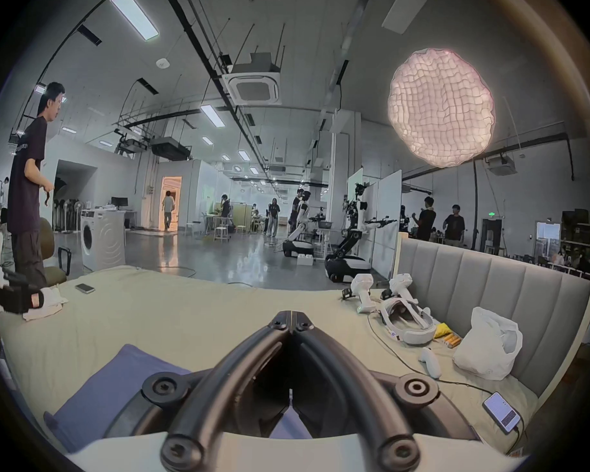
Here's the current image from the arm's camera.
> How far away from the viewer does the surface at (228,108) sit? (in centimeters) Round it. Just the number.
365
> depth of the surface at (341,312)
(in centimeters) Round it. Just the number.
80
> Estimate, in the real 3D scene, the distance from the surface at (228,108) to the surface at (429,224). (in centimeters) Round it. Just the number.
558
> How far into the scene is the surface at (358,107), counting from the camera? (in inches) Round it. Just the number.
192
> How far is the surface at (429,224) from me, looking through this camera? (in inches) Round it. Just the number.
136
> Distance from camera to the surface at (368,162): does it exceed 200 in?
yes
